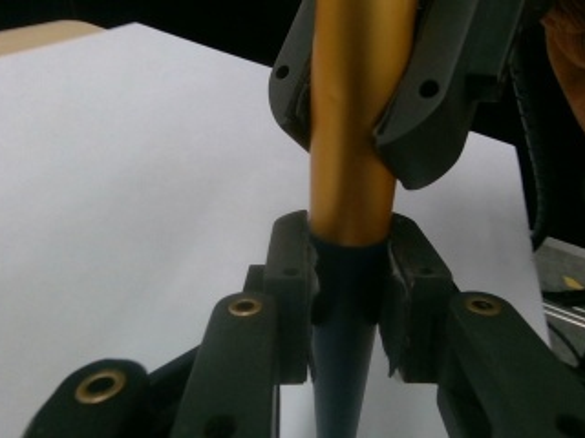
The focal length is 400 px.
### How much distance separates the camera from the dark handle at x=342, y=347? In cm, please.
9.3

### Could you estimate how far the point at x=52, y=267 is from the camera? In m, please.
0.206

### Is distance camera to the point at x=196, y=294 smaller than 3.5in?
Nope.

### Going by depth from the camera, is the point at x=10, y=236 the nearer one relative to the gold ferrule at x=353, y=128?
Nope.

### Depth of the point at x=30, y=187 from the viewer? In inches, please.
9.8

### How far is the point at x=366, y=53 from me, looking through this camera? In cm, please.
6.0

